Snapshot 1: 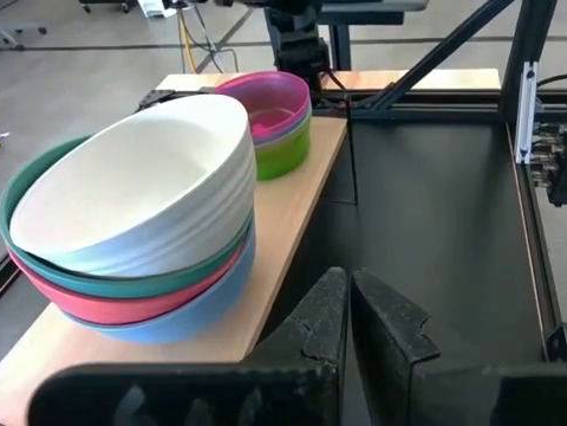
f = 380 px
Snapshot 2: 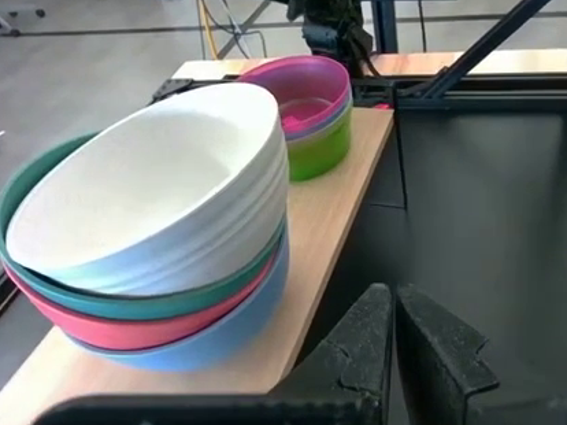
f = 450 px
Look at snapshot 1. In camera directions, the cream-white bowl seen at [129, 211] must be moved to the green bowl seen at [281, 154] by 0.09 m right, 0.06 m up and 0.13 m forward.
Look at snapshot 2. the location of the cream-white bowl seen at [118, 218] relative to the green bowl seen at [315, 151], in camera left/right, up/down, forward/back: 0.10 m left, 0.06 m down and 0.13 m back
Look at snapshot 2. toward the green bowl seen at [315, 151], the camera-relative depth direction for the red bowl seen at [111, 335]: farther
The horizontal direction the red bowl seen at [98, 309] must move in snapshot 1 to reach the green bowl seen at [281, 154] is right.
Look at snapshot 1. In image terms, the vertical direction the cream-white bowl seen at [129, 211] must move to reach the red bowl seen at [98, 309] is down.
